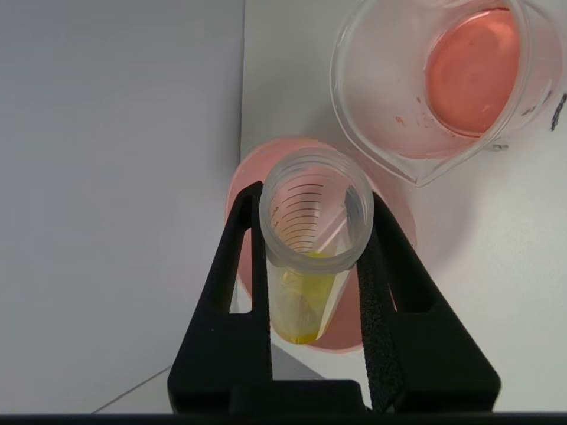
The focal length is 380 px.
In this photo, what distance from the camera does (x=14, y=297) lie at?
0.838 feet

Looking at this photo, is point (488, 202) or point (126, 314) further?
point (126, 314)

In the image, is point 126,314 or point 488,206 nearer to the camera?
point 488,206

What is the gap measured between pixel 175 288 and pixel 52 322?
0.359 feet

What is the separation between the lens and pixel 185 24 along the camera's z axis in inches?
11.50

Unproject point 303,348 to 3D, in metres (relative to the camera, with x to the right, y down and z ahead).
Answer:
(0.020, 0.141, 0.396)

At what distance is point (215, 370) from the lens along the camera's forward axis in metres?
0.07

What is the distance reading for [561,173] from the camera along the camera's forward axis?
21.8cm

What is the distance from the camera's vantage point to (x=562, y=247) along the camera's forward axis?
8.94 inches

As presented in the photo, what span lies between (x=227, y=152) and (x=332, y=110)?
0.12 metres

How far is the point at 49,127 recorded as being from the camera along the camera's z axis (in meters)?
0.24

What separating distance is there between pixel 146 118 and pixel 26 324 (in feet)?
0.57

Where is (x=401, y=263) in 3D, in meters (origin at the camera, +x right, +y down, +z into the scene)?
(0.029, 0.012, 0.093)

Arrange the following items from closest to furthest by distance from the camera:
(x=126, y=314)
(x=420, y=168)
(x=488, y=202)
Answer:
(x=420, y=168) → (x=488, y=202) → (x=126, y=314)

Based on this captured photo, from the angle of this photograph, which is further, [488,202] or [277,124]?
[277,124]

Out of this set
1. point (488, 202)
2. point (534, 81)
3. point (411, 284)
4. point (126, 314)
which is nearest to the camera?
point (411, 284)

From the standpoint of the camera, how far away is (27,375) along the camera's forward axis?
27.8cm

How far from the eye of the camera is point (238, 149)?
0.38 m

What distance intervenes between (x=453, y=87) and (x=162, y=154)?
22.1 cm

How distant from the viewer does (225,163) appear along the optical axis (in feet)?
1.22

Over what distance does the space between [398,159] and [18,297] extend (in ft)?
0.86

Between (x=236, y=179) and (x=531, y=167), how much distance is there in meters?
0.19

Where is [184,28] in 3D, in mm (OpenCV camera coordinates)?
(-77, -144, 293)
